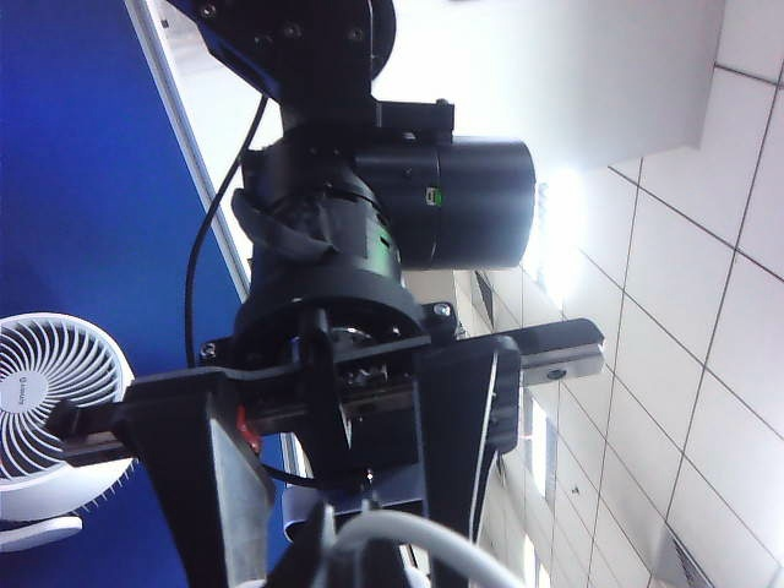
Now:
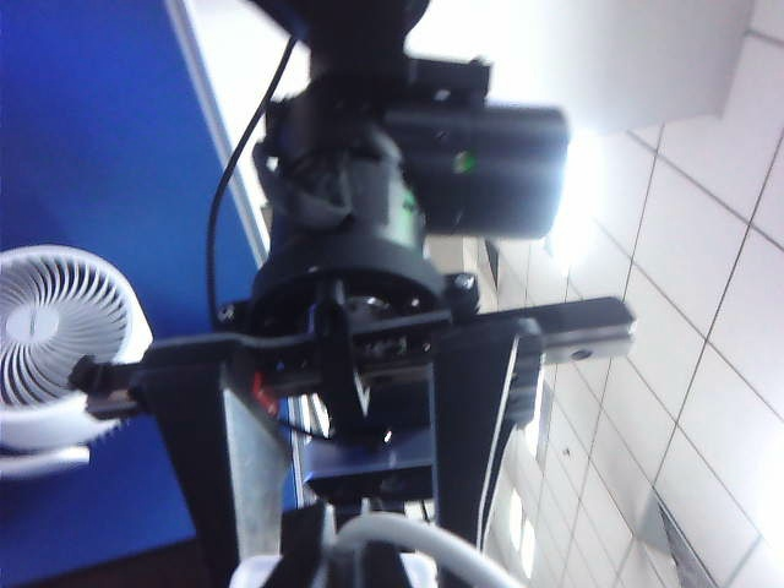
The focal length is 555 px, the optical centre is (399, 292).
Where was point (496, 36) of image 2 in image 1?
[473, 84]
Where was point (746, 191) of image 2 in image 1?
[729, 219]
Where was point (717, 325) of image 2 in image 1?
[713, 352]
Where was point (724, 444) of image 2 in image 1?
[733, 472]
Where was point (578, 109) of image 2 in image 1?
[558, 149]
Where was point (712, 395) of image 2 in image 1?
[716, 422]
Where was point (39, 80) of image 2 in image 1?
[26, 152]
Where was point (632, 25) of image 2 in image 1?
[603, 67]
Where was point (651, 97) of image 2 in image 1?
[627, 133]
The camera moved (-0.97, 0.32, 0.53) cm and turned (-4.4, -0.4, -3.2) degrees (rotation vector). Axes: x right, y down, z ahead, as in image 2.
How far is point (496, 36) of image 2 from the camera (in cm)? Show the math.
In image 1: (473, 84)
Lens distortion: small
Corrected for the turn = (473, 84) rotated by (4.4, 0.4, 3.2) degrees = (493, 38)
Shift in x = 493 - 496 = -3 px, too small to triangulate
Depth by eye ~ 162.2 cm
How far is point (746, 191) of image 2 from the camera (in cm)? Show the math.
In image 1: (729, 219)
Lens distortion: small
Corrected for the turn = (729, 219) rotated by (4.4, 0.4, 3.2) degrees = (743, 194)
Shift in x = 743 - 746 = -3 px, too small to triangulate
Depth by eye ~ 183.7 cm
